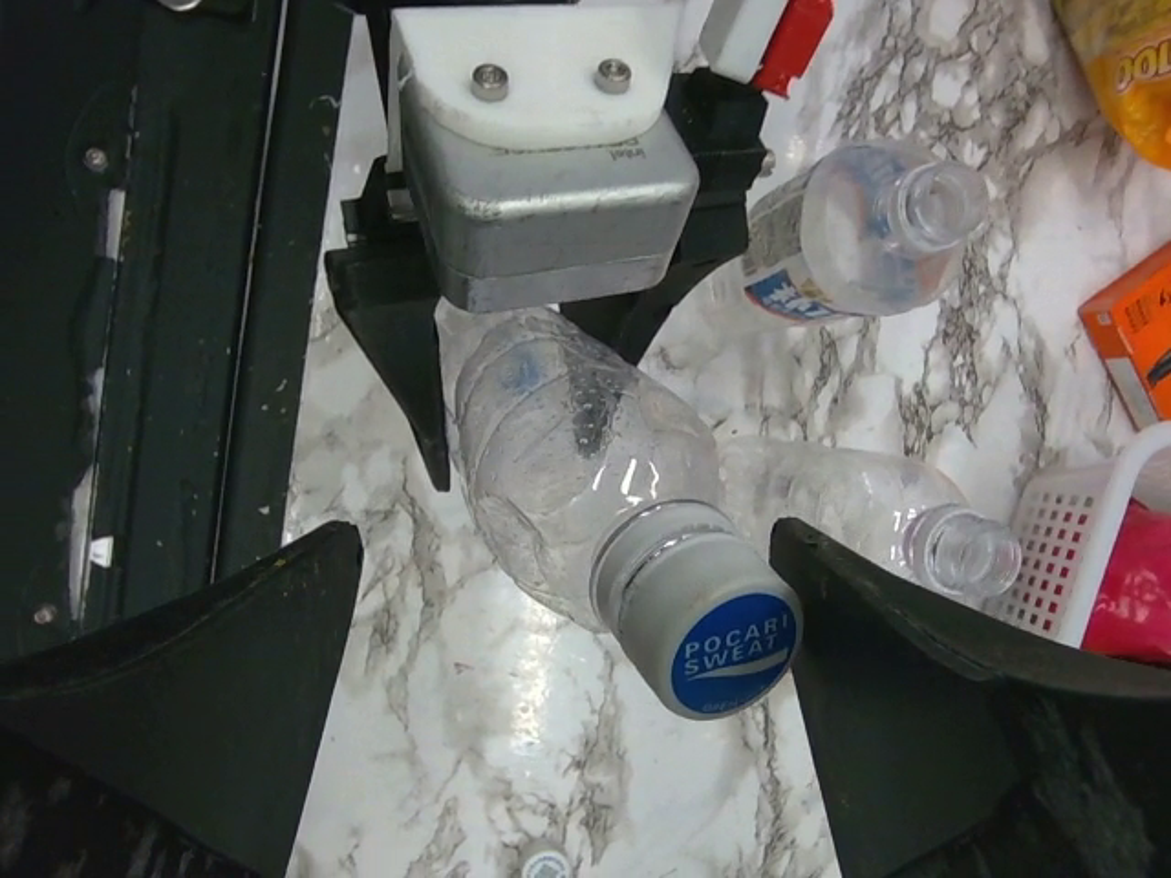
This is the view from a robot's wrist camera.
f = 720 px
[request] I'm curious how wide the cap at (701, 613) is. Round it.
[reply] Approximately 3 centimetres
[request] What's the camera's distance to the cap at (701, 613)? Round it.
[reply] Approximately 11 centimetres
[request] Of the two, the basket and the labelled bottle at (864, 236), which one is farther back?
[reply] The basket
